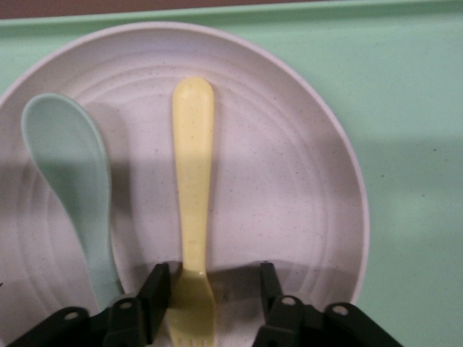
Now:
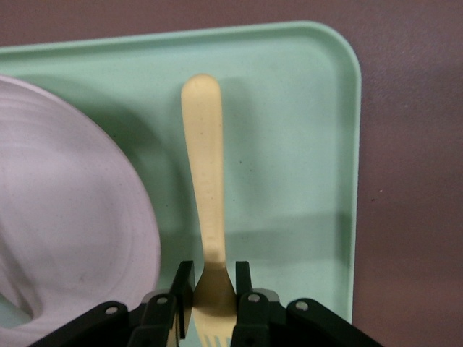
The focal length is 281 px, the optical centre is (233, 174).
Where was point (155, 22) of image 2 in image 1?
out of view
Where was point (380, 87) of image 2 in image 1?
out of view
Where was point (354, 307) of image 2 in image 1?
out of view
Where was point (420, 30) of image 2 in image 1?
out of view
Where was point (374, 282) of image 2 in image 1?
out of view
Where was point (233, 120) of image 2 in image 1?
[430, 101]
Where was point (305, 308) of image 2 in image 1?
on the gripper
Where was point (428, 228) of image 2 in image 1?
out of view
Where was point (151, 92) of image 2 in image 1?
[341, 67]
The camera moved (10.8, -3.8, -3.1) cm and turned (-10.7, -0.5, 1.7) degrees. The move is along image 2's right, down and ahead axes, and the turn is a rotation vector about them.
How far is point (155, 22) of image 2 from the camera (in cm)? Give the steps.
Same point in image 1: out of view, so can't triangulate
Depth by eye ~ 16.2 cm
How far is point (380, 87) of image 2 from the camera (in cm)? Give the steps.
Same point in image 1: out of view, so can't triangulate
Depth by eye ~ 16.9 cm
